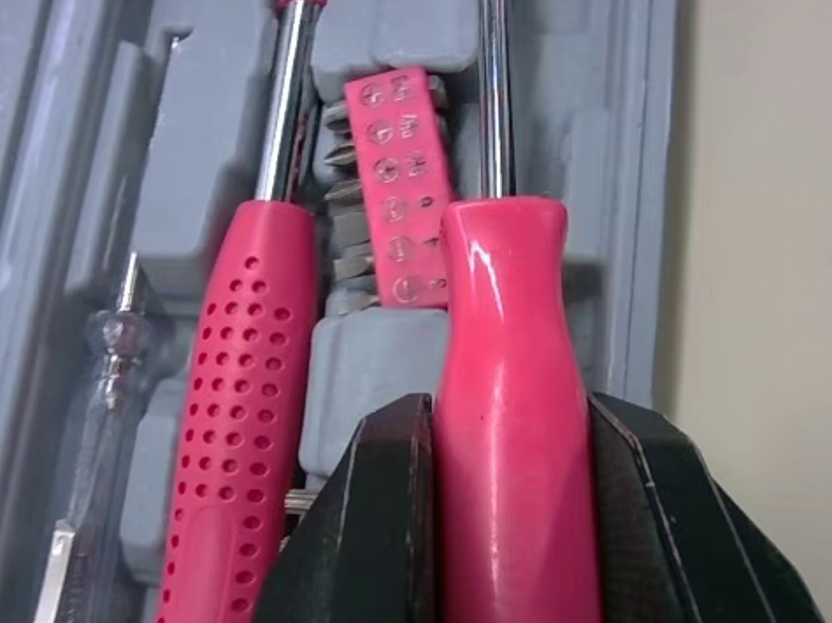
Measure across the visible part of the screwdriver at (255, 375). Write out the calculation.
True size ≈ 1.8 cm
Opposite edges: (192, 364), (306, 385)
Size in the image = √((306 − 192)² + (385 − 364)²) = 116 px
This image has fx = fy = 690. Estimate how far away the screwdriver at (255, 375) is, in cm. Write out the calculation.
Depth = focal length × true size / size in the image = 690 × 1.8 / 116 = 10.7 cm
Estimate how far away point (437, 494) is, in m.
0.081
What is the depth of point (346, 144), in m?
0.127
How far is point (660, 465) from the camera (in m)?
0.070
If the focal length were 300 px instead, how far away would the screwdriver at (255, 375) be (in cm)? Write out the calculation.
Depth = focal length × true size / size in the image = 300 × 1.8 / 116 = 4.7 cm
